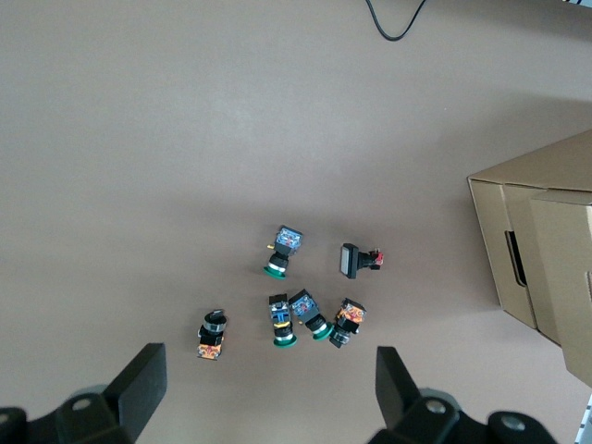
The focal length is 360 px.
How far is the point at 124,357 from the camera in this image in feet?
1.914

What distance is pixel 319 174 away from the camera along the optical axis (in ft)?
1.823

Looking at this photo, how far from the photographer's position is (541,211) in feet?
1.308

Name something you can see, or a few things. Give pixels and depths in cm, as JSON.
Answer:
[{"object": "green push-buttons", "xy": [296, 314], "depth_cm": 56.4}]

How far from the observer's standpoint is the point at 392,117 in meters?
0.548

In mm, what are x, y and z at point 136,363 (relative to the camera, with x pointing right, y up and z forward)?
(-59, -51, 130)

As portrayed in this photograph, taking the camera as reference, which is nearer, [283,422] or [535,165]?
[535,165]

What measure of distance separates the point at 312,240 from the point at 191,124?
0.255 meters

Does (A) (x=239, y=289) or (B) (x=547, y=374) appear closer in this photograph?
(A) (x=239, y=289)

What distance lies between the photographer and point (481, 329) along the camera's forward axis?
0.624 m

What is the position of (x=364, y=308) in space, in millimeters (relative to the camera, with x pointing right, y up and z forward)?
(109, -139, 584)

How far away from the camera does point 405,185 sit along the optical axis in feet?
1.865

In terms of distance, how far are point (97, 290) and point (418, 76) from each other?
599mm

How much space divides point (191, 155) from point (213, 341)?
0.950ft

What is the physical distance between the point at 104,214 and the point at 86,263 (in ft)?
0.275

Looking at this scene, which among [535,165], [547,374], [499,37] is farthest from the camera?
[547,374]

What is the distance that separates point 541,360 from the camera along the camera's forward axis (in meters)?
0.644

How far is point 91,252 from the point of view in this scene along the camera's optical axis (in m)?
0.550
